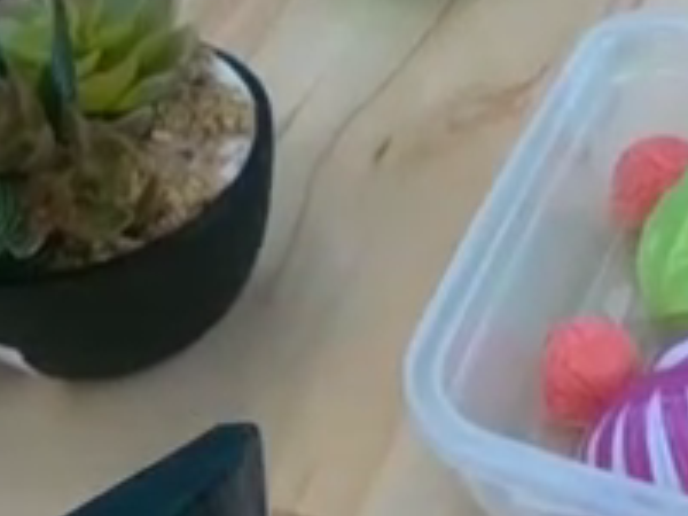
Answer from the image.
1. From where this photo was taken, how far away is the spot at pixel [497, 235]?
About 26.1 cm.
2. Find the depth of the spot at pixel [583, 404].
Estimated at 26.8 cm.
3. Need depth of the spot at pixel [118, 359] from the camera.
It's 29.4 cm away.
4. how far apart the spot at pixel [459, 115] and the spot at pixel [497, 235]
Estimated: 13.1 cm.
